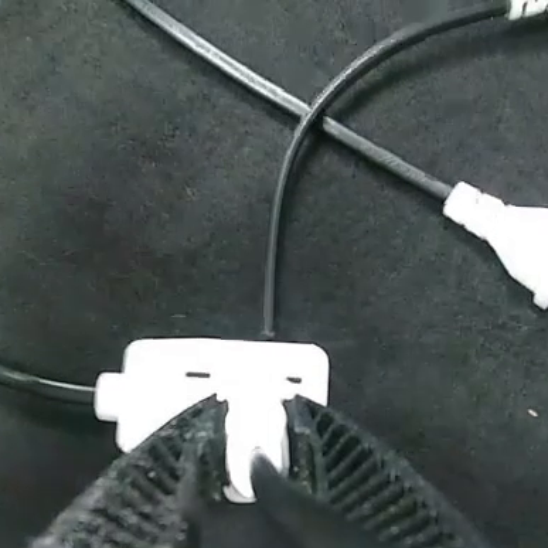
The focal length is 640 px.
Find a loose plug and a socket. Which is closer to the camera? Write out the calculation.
Loose plug: at (524, 245), depth ≈ 16.9 cm
Socket: at (214, 374), depth ≈ 14.9 cm
Compare the depths: 14.9 < 16.9
Closer: socket
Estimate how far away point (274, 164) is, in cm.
18.6
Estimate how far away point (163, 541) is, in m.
0.093
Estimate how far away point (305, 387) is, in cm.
14.7
